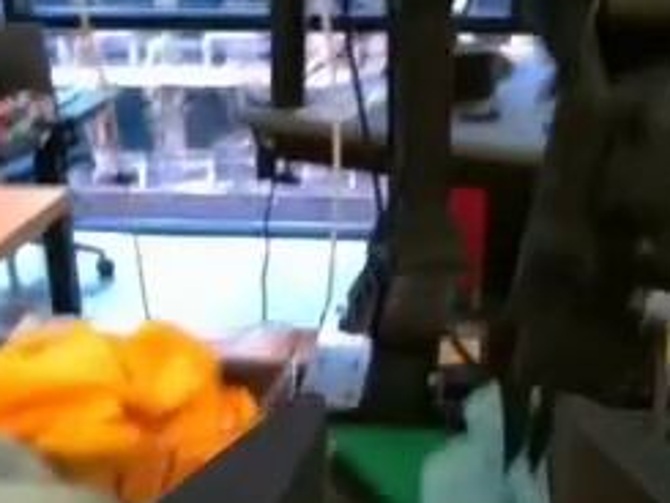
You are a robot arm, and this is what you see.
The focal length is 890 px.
**Is the spot at column 302, row 124 less than 70 centimetres from the camera? Return a boolean.**
False

**Is the spot at column 124, row 220 less than 400 centimetres from the camera? Return a boolean.**
True

**Is the spot at column 520, row 315 less than 25 centimetres from the camera? Return a boolean.**
False

**Is the spot at column 444, row 323 less than 96 centimetres from the camera? Return a boolean.**
True

**Is the spot at column 165, row 378 less than 40 centimetres from the camera? Return a boolean.**
False

